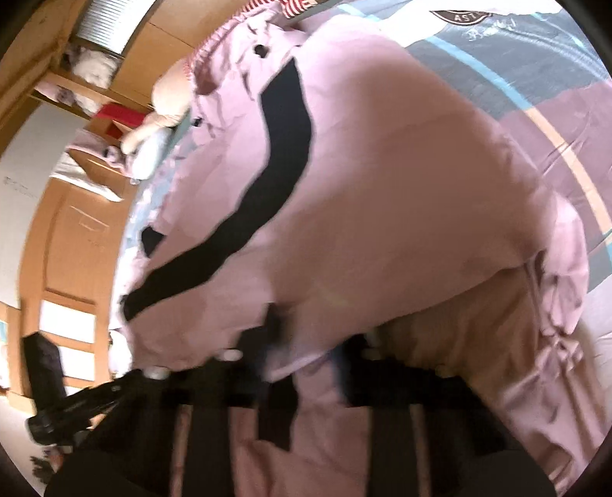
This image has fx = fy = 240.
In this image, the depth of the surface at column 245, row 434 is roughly 5.4 inches.
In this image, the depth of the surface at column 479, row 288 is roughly 3.1 inches.
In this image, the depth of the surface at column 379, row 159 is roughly 4.8 inches.
